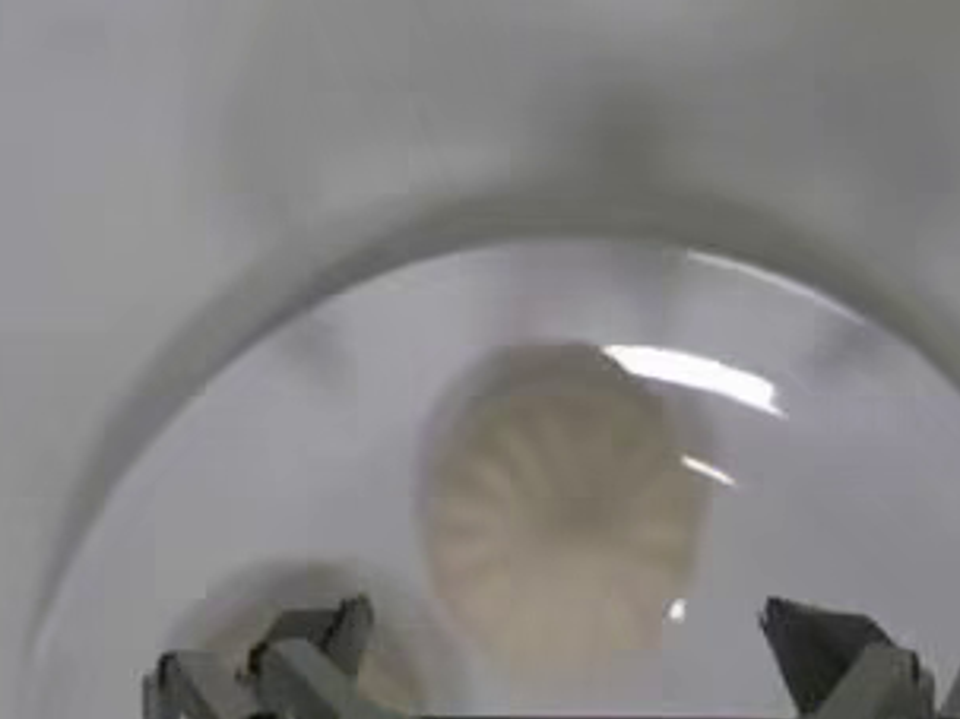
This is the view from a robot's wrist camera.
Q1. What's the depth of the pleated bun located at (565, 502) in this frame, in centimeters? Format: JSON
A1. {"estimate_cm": 30.8}

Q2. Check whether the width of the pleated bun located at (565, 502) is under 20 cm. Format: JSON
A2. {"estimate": true}

